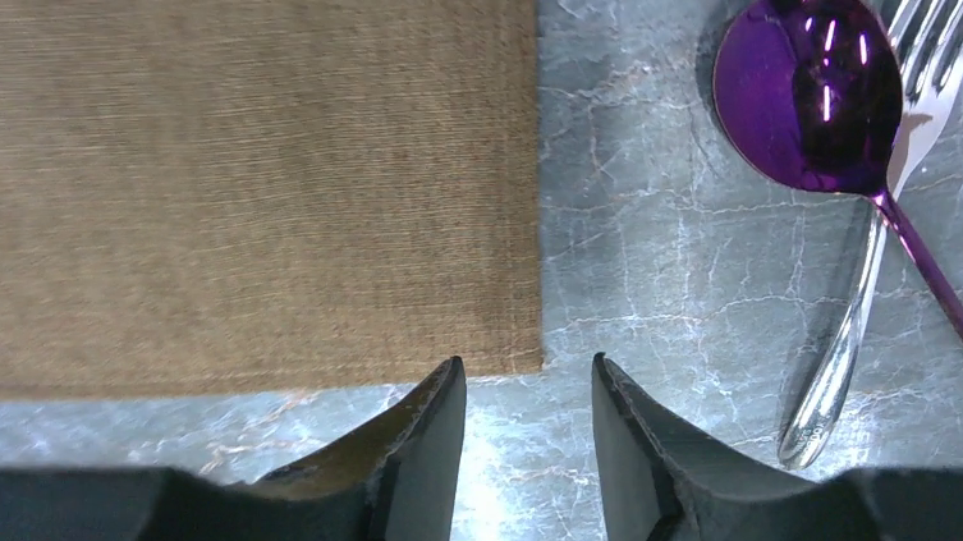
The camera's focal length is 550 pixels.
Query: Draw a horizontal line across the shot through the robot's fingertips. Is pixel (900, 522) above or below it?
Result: below
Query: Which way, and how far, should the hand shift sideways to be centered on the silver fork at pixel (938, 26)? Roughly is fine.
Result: right by 10 cm
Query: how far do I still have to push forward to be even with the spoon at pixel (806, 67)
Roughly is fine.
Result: 4 cm
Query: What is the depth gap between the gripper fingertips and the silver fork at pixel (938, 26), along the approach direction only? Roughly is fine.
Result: 5 cm
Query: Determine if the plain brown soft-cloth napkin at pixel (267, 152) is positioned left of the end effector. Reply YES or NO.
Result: YES
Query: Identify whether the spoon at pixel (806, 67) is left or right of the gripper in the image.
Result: right
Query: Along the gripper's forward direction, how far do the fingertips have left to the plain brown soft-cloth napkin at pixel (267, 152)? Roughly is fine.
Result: 5 cm
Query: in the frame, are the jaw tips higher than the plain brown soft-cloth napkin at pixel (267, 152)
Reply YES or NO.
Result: NO
